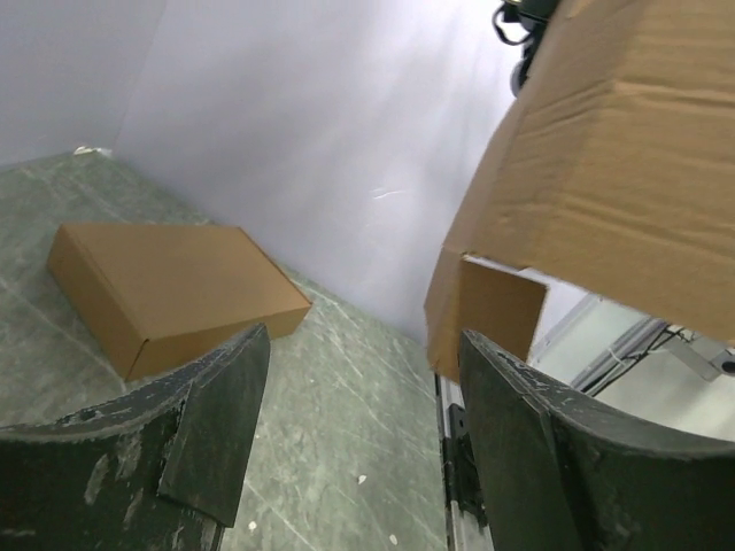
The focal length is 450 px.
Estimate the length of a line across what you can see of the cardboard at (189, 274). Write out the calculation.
Actual span: about 25.8 cm
Edges: (77, 308), (263, 253)
Apparent span = sqrt((263 - 77)^2 + (308 - 253)^2) = 194 px
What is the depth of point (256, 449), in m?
0.470
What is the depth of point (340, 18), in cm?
70.0
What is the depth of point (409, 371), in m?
0.771
